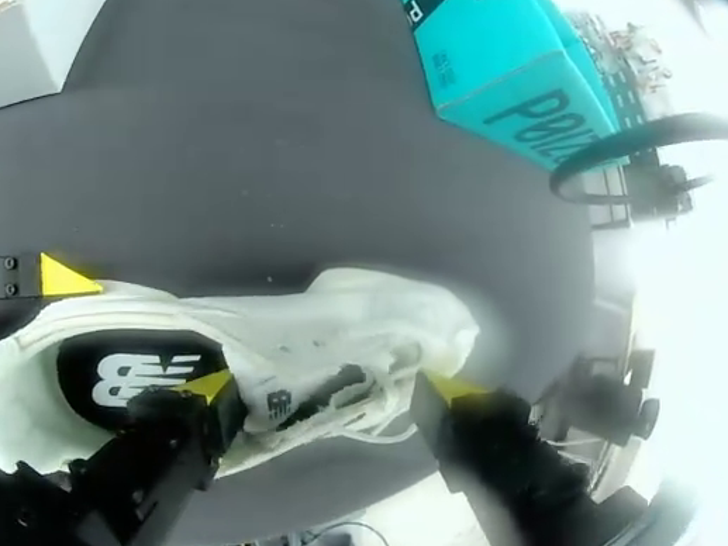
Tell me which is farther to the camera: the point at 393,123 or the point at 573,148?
the point at 573,148

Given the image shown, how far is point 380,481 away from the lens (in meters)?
0.235

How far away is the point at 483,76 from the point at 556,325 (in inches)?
16.39

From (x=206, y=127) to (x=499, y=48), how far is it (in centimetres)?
24.7

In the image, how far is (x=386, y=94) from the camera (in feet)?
0.790

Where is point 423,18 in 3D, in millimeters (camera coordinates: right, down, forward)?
(78, -291, 246)

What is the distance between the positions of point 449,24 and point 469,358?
1.157 feet

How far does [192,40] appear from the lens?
0.146 metres

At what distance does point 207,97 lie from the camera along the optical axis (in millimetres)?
158

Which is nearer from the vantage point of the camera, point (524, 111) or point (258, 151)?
point (258, 151)

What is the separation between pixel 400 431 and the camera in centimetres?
24.3

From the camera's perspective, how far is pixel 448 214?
275 mm

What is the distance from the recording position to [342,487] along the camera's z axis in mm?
213

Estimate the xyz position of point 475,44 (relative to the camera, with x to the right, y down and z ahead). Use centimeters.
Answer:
(11.1, -21.0, 20.3)

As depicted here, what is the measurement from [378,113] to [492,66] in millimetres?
116

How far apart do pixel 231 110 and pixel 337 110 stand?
8.5cm

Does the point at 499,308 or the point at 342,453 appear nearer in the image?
the point at 342,453

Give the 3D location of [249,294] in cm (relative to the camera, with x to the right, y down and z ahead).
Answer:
(-7.2, 1.4, 17.8)

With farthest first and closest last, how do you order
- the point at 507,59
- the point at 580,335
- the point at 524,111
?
1. the point at 580,335
2. the point at 524,111
3. the point at 507,59

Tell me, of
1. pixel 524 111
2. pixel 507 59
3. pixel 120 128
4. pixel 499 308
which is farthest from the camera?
pixel 499 308

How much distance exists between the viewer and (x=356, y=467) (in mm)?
220

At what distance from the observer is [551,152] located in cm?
34.9

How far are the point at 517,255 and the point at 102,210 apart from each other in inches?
16.58
